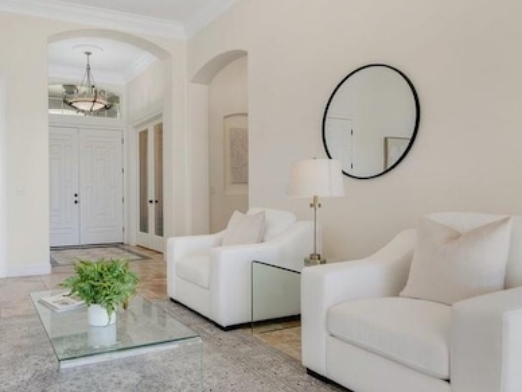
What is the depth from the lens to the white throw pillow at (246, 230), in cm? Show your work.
Opposite edges: (223, 231), (264, 231)
Real size across the view ≈ 33.7 cm
Size in pixels = 264 − 223 = 41 px
Focal length ≈ 460 px
Distance = focal length × real size ÷ size in pixels = 460 × 33.7 ÷ 41 = 378.1 cm
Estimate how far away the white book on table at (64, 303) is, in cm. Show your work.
Opposite edges: (38, 301), (83, 304)
Real size across the view ≈ 25.5 cm
Size in pixels = √((83 − 38)² + (304 − 301)²) = 45 px
Distance = focal length × real size ÷ size in pixels = 460 × 25.5 ÷ 45 = 260.7 cm
